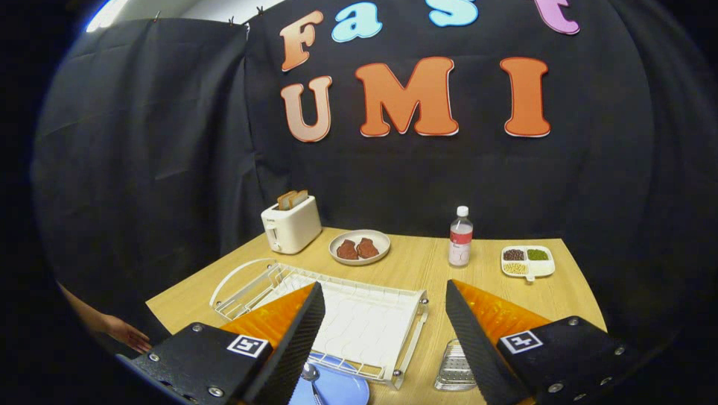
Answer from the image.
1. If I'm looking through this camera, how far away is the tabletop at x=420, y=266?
Approximately 60.3 centimetres
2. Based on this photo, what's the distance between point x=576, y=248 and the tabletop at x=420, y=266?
Approximately 57.3 centimetres
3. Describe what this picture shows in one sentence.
A two-jawed gripper reaches toward a wooden table holding a toaster with bread, a white rack, a plate of brown food, a bottle and a divided dish, with colourful letters on a black curtain behind.
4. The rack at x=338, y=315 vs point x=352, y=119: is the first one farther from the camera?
Nope
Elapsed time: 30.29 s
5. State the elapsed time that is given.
The elapsed time is 30.29 s.
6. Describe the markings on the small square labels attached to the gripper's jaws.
Black-and-white square marker patterns
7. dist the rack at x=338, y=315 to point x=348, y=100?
Approximately 75.0 centimetres
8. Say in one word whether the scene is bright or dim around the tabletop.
Bright
